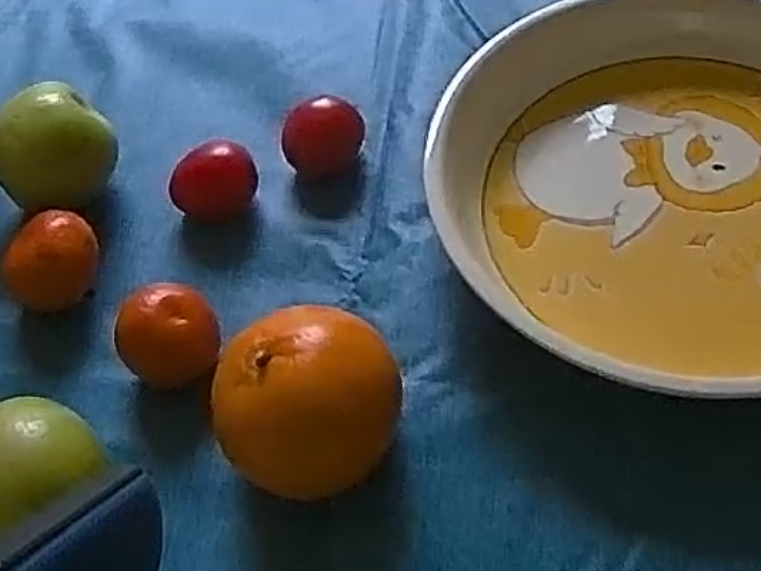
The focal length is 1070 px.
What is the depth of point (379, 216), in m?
0.411
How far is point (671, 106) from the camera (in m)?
0.437
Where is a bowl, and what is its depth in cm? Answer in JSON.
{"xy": [673, 182], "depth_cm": 41.1}
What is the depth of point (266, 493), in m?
0.337
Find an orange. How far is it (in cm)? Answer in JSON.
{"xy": [307, 381], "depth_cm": 31.0}
